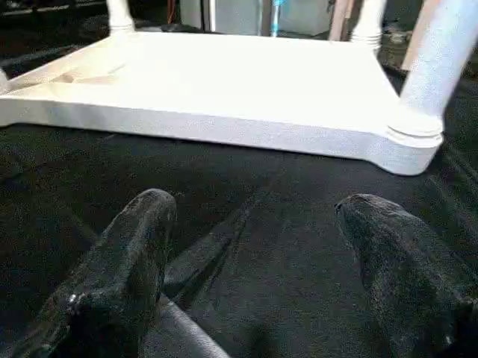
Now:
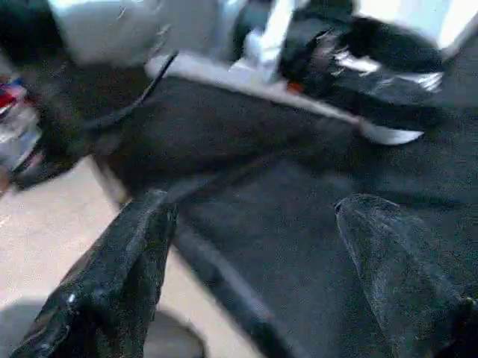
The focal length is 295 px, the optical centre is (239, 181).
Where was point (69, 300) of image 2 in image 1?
on the gripper
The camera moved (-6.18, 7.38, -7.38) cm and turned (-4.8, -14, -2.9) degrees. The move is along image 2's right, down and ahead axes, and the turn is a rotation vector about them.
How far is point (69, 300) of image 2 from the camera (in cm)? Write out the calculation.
Same point in image 1: it moves with the camera, so can't triangulate
Depth by eye: about 6.0 cm
